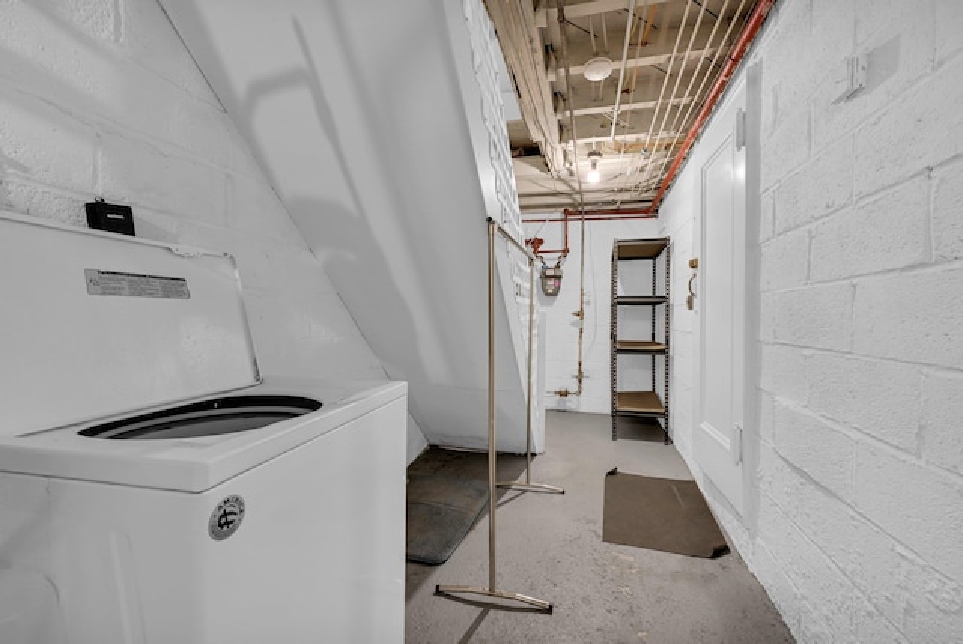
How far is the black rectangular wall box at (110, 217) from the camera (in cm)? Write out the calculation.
Edge pixels: (85, 212), (134, 221)
Real size ≈ 10.6 cm
Size in pixels = sqrt((134 - 85)^2 + (221 - 212)^2) = 50 px
Focal length ≈ 420 px
Depth = focal length * real size / size in pixels = 420 * 10.6 / 50 = 89.0 cm
